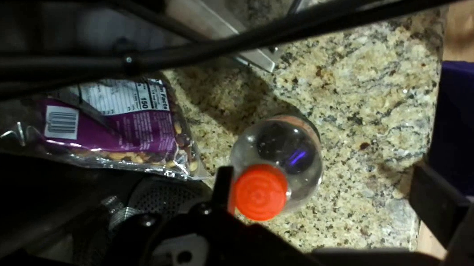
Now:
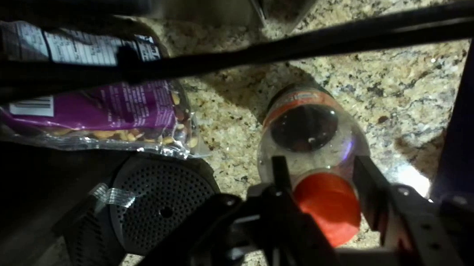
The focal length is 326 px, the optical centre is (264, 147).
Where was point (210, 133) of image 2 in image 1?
[211, 160]
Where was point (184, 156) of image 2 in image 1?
[184, 178]
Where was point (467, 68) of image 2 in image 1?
[440, 96]
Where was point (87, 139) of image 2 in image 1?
[103, 159]
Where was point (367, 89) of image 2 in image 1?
[347, 118]
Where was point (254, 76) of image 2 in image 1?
[247, 110]
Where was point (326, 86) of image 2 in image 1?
[310, 117]
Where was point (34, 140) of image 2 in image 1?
[61, 158]
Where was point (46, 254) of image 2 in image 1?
[58, 245]
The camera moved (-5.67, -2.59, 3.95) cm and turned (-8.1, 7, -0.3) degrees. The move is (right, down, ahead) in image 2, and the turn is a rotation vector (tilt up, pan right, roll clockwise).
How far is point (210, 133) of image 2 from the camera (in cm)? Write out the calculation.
In image 1: (211, 160)
Lens distortion: small
With the camera's turn undone = (211, 160) rotated by (8.1, -7, 0.3) degrees = (169, 113)
Shift in x = 169 − 210 = -41 px
Pixels from centre = 169 − 264 = -95 px
Depth = (focal length × move right − pixels from centre × move ahead) ÷ shift = (326 × (-5.67) − (-95) × 3.95) ÷ (-41) = (-1848.42 − (-375.25)) ÷ (-41) = -1473.17 ÷ (-41) = 35.9 cm
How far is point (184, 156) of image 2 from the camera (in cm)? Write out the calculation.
In image 1: (184, 178)
Lens distortion: small
With the camera's turn undone = (184, 178) rotated by (8.1, -7, 0.3) degrees = (140, 132)
Shift in x = 140 − 184 = -44 px
Pixels from centre = 140 − 264 = -124 px
Depth = (focal length × move right − pixels from centre × move ahead) ÷ shift = (326 × (-5.67) − (-124) × 3.95) ÷ (-44) = (-1848.42 − (-489.8)) ÷ (-44) = -1358.62 ÷ (-44) = 30.9 cm
